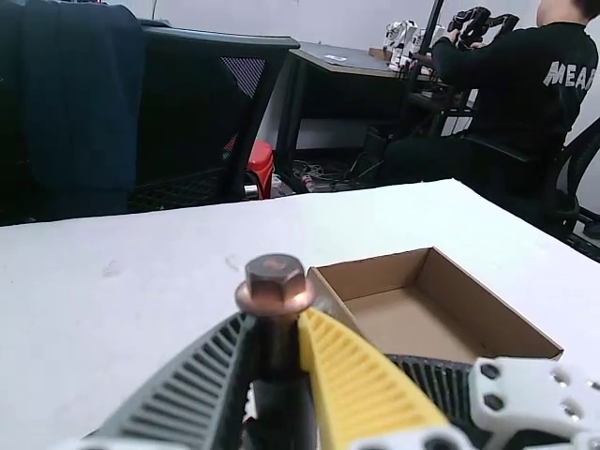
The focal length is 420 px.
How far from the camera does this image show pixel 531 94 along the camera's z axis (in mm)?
1440

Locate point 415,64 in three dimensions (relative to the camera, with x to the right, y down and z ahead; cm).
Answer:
(59.3, -84.7, 220.8)

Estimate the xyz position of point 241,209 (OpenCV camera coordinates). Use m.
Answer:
(-0.091, -0.027, 0.637)

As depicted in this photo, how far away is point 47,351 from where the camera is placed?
36.7 cm

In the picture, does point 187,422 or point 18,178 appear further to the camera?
point 18,178

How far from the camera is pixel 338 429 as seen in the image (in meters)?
0.079

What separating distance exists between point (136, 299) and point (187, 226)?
0.155 metres

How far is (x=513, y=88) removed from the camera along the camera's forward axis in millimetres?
1475

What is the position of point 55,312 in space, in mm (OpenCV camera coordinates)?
(-235, 82, 406)

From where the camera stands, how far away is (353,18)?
2654mm

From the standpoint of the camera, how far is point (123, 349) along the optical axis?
0.380m

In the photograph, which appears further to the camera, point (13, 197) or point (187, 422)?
point (13, 197)

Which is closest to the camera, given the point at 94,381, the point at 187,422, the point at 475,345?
the point at 187,422

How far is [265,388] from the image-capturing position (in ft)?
0.404

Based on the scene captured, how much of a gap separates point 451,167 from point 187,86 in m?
1.263

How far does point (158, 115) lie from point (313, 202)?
0.300 metres

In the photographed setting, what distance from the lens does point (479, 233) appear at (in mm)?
707

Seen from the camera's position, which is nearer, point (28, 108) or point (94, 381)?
point (94, 381)

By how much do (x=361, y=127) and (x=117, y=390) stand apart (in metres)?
2.633

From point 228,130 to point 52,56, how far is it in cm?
35.3

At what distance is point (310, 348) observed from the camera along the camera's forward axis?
106mm

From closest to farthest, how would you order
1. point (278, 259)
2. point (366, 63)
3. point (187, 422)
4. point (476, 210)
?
point (187, 422), point (278, 259), point (476, 210), point (366, 63)

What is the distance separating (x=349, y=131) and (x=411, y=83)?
1.972 ft
